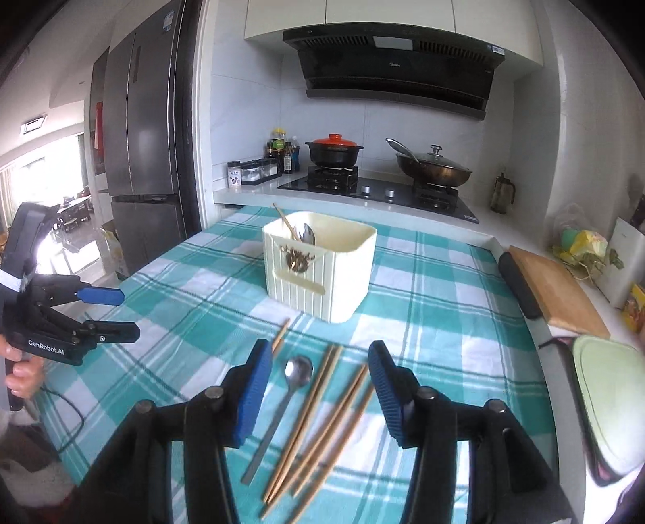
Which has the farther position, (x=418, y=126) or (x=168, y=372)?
(x=418, y=126)

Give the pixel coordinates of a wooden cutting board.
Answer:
(556, 286)

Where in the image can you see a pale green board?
(609, 395)

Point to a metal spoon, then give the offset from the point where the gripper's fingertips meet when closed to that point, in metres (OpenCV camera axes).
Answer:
[288,397], offset (-0.038, 0.107, 0.145)

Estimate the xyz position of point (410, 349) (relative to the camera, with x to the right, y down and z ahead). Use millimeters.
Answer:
(138, 105, 341)

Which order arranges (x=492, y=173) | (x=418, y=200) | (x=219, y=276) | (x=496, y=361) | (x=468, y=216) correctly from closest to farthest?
(x=496, y=361) < (x=219, y=276) < (x=468, y=216) < (x=418, y=200) < (x=492, y=173)

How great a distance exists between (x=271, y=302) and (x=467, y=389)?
0.343 m

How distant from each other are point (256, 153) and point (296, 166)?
249mm

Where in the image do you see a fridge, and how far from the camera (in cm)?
(144,161), 88.3 cm

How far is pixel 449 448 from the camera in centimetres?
5.0

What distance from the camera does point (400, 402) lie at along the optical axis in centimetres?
7.4

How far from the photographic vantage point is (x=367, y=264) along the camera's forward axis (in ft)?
1.281

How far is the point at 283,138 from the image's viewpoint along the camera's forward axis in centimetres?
117.5

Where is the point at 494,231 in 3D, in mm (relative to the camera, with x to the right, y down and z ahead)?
(578, -156, 654)

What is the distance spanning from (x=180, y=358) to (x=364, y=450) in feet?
0.897

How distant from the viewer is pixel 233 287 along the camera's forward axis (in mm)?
457

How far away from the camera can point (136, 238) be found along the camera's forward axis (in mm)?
1201

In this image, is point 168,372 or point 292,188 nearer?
point 168,372

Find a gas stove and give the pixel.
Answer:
[375,190]

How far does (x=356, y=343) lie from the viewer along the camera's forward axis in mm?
353

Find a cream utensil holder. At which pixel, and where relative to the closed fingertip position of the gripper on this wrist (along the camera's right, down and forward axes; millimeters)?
(320,266), offset (1, -53, 214)

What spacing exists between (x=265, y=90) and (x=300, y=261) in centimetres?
115.2

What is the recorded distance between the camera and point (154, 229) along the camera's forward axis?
1077mm
